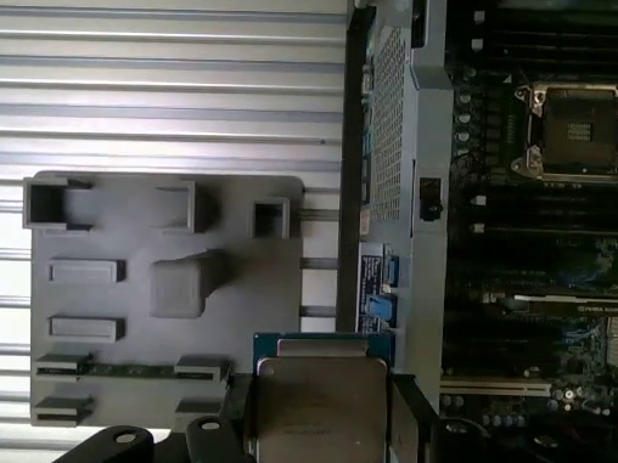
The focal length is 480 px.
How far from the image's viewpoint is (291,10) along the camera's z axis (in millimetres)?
390

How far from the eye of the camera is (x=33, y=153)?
383 millimetres

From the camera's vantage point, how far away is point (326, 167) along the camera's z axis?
392 millimetres

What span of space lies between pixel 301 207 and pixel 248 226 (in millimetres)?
59

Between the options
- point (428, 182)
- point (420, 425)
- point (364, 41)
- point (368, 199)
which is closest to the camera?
point (420, 425)

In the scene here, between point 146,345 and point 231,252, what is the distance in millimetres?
103

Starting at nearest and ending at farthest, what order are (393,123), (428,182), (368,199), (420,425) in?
(420,425), (428,182), (393,123), (368,199)

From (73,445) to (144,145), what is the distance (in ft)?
0.85

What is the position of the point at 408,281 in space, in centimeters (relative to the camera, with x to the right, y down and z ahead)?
(4.6, 2.3, 22.6)

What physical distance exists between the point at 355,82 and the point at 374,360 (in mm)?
265

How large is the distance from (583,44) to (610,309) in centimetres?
20.5

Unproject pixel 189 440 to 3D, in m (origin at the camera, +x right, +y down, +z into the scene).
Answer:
(-0.027, 0.046, 0.104)

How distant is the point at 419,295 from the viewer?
0.22 m

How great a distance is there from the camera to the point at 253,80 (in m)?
0.39

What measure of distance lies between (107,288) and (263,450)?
0.27m

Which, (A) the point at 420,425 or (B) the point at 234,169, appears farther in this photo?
(B) the point at 234,169

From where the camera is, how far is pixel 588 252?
382mm

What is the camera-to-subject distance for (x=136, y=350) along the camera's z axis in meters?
0.38

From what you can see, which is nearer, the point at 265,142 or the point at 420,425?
the point at 420,425

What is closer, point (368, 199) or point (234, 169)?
point (368, 199)

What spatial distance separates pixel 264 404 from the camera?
0.509 feet

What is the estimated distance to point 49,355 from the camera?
0.37 m

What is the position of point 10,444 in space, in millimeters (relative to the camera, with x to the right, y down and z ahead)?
(-252, 180, 385)
